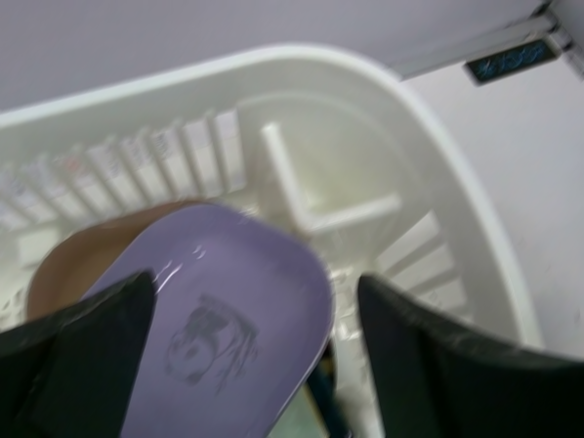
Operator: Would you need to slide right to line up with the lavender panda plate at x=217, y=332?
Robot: no
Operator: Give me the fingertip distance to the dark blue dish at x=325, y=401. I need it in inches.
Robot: 5.4
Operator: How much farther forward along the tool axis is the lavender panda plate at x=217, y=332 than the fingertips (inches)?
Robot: 0.4
